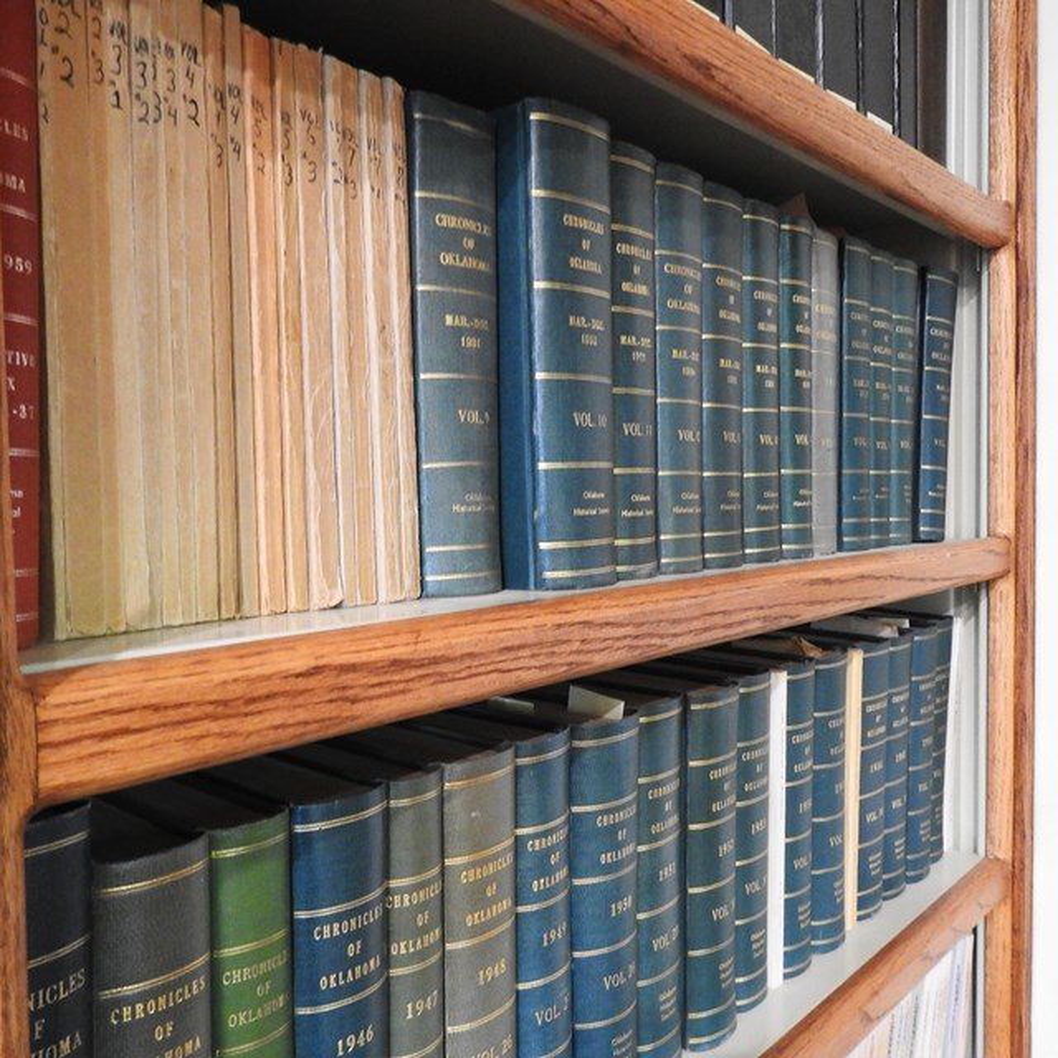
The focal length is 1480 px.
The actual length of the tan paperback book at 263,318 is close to 11 inches.
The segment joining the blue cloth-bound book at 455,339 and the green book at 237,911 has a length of 12 inches.
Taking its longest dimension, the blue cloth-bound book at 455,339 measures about 10 inches.
